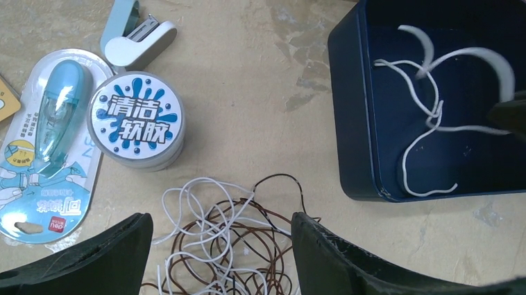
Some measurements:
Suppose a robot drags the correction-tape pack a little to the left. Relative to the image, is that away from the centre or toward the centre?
Away from the centre.
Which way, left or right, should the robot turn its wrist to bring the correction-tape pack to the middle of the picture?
Left.
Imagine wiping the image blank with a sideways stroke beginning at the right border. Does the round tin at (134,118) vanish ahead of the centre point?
No.
